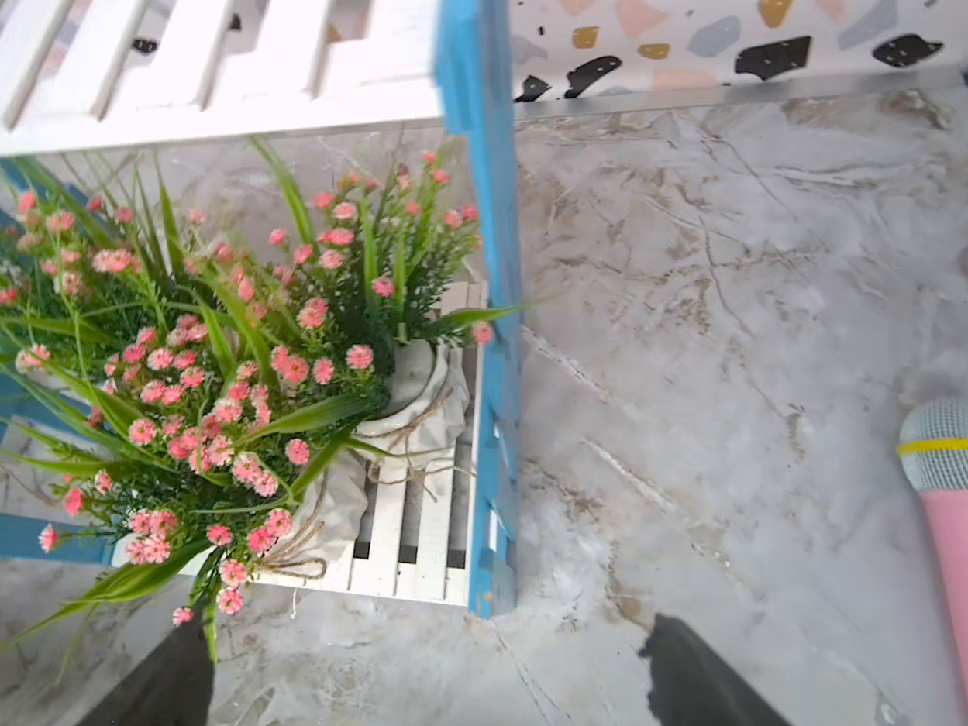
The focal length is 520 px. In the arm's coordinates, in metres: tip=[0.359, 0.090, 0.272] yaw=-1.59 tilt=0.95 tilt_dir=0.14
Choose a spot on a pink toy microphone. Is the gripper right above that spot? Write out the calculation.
Pink toy microphone: at (962, 449)
Going straight down, the gripper lands at: (523, 636)
Error right in the picture ~ 0.236 m
Error up in the picture ~ 0.084 m
Picture right, in the arm's axes = (cos(yaw), sin(yaw)) = (cos(-1.59), sin(-1.59)) = (-0.019, -1.000)
Picture up, in the arm's axes = (-sin(yaw), cos(yaw)) = (1.000, -0.019)
Move = error right * picture right + error up * picture up = 0.236 * (-0.019, -1.000) + 0.084 * (1.000, -0.019) = (0.080, -0.238) m
Goal = tip + move = (0.359, 0.090) + (0.080, -0.238) = (0.439, -0.148) m
Length of the move = sqrt(0.080**2 + (-0.238)**2) = 0.251 m
Lined up (within 0.02 m)? 0.251 >= 0.02, so no
